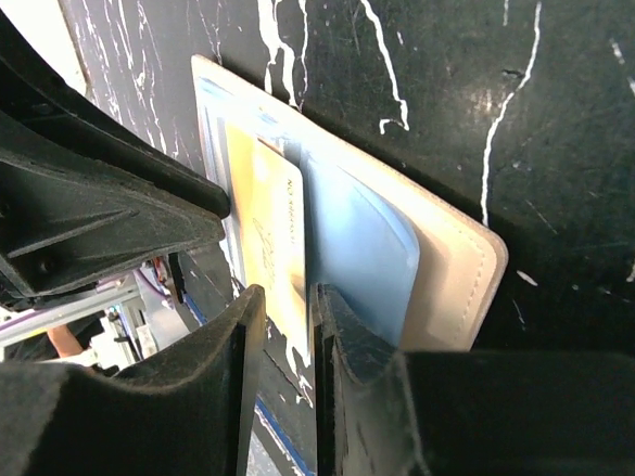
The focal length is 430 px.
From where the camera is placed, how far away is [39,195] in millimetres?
155

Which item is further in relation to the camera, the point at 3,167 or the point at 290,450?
the point at 290,450

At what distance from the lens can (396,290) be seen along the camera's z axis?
11.6cm

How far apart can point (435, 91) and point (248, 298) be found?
74 millimetres

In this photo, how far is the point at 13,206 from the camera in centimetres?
15.6

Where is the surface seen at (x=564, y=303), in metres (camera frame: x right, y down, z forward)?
(0.048, 0.013, 0.082)

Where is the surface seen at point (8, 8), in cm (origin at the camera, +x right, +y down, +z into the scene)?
(-39.4, -29.3, 53.6)

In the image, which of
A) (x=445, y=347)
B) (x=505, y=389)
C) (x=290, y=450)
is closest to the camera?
(x=505, y=389)

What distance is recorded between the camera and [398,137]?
0.345 ft

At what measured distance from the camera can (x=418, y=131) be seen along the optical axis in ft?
0.326

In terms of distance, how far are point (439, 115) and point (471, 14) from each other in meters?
0.020

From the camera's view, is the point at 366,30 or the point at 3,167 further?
the point at 3,167

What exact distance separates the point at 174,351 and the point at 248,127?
0.099 metres

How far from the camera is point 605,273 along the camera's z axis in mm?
74

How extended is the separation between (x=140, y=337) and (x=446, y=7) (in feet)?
3.004

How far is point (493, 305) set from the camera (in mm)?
97

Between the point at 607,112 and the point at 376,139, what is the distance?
0.055 meters

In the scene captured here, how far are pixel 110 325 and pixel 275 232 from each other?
1.360m

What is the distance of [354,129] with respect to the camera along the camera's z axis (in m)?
0.118

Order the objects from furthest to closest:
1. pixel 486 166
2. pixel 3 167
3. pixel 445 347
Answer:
1. pixel 3 167
2. pixel 445 347
3. pixel 486 166

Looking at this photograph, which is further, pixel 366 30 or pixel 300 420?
pixel 300 420

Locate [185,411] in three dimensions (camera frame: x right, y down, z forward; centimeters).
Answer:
(-1.6, 2.1, 5.0)

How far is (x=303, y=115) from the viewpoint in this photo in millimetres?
137
